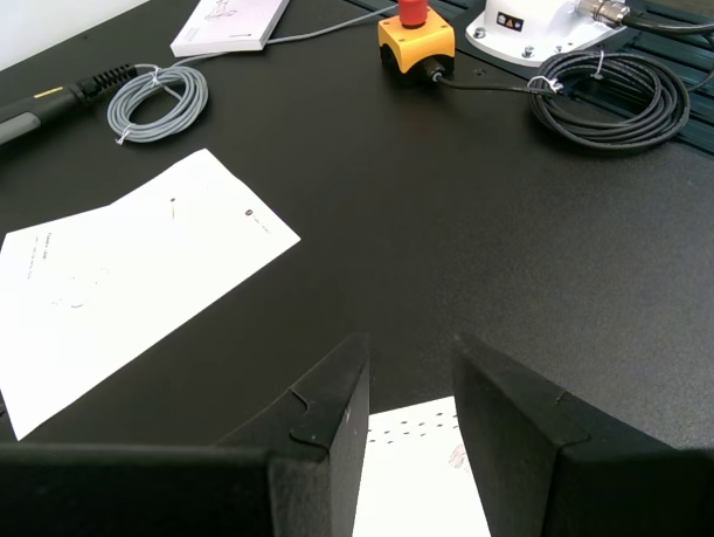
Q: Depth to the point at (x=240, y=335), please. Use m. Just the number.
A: 0.403
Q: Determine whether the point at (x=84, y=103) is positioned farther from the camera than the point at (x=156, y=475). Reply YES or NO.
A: YES.
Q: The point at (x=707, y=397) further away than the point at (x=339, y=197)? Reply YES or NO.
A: NO.
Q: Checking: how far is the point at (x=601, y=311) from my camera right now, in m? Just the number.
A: 0.366
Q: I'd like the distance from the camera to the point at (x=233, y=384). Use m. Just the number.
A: 0.377
